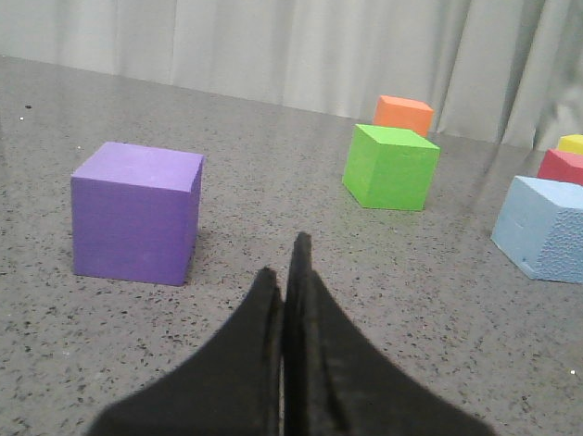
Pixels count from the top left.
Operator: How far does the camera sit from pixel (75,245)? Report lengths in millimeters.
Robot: 247 millimeters.
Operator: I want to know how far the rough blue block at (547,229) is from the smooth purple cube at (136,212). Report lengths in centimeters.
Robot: 28.0 centimeters.
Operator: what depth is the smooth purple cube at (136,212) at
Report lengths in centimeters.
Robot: 24.0 centimeters.
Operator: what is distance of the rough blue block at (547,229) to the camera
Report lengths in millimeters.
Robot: 329 millimeters.
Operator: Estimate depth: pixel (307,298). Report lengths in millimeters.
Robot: 102 millimeters.
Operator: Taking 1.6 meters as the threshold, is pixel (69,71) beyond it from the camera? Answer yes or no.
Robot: No.
